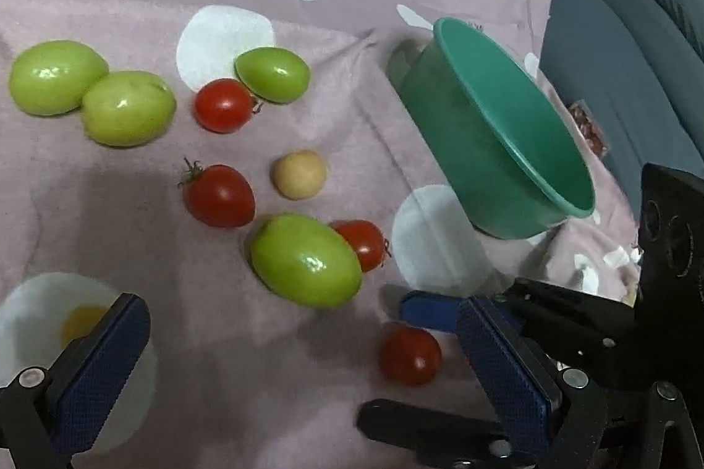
A guess about which side of the tan fruit at 298,174 the small yellow fruit at 82,319 is on turned out incorrect. Which side was guessed, left or right? right
Reading the image from its top edge downward, does the tan fruit at 298,174 come before the small yellow fruit at 82,319? yes
In a left-to-right scan of the image, is the small yellow fruit at 82,319 met after or before the midpoint? before
